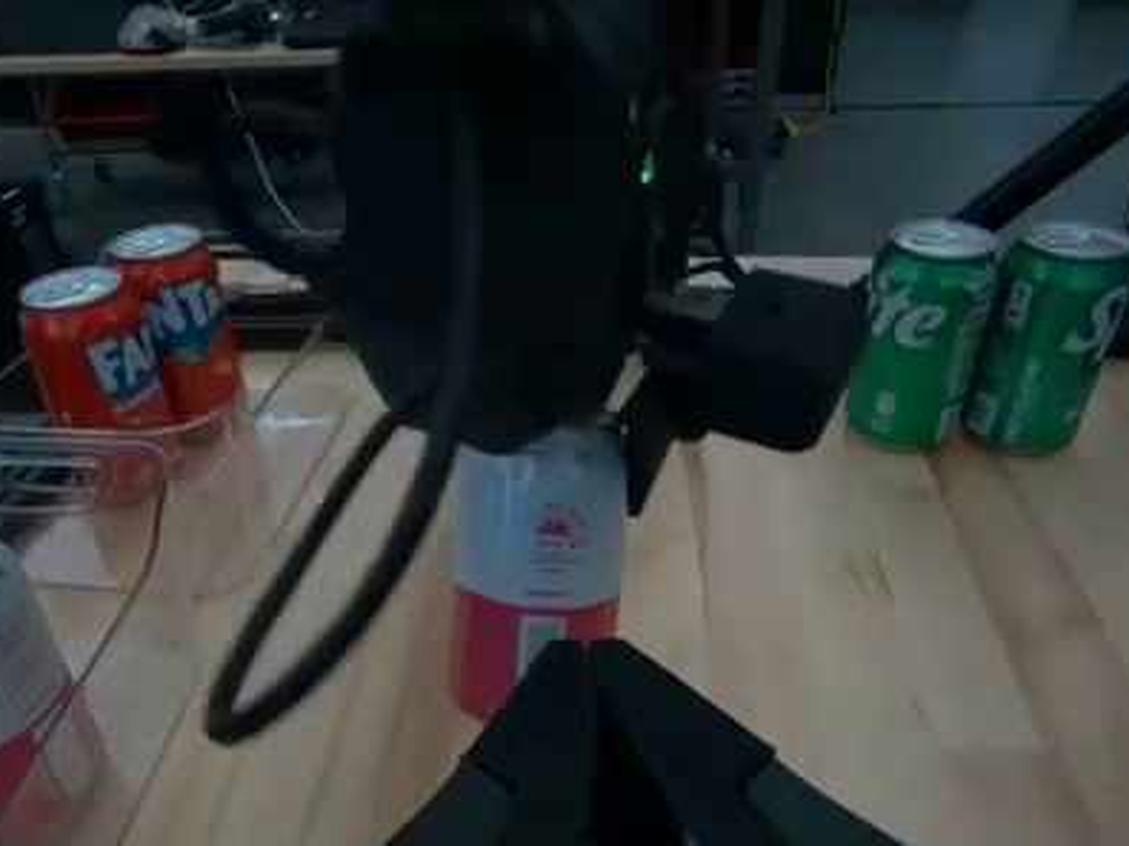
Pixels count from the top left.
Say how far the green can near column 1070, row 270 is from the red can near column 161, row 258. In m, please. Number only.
0.502
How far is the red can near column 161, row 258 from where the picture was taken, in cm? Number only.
54.3
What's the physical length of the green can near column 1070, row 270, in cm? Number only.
12.8
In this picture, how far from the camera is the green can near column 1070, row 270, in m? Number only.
0.482
